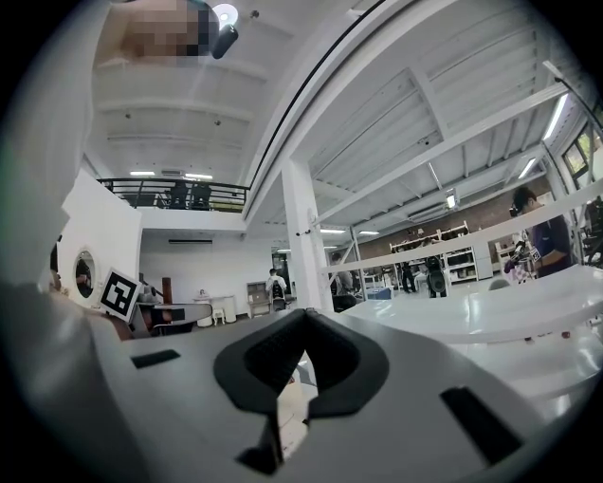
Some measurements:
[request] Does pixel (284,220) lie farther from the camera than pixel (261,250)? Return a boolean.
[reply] False
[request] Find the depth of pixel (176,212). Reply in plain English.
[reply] From where the picture was taken, pixel (176,212) is about 9.1 feet away.
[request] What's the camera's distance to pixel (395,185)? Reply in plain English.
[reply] The camera sees pixel (395,185) at a depth of 2.4 feet.
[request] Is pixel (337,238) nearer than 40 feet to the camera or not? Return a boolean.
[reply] True
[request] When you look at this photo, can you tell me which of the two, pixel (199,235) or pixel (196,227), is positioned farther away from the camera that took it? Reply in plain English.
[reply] Of pixel (199,235) and pixel (196,227), the one farther from the camera is pixel (199,235).
